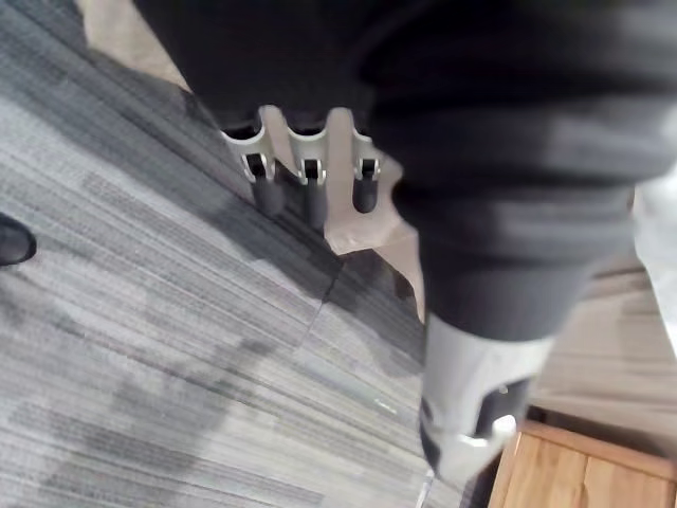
In camera coordinates, the surface at 230,240 has a depth of 0.56 m.
In camera coordinates, the surface at 656,246 has a depth of 0.23 m.
In camera coordinates, the surface at 95,338 has a depth of 0.44 m.
In camera coordinates, the surface at 86,220 has a depth of 0.45 m.
In camera coordinates, the surface at 246,155 has a depth of 0.13 m.
In camera coordinates, the surface at 209,483 has a depth of 0.52 m.
The actual distance between the surface at 209,483 and the surface at 246,155 is close to 0.59 m.
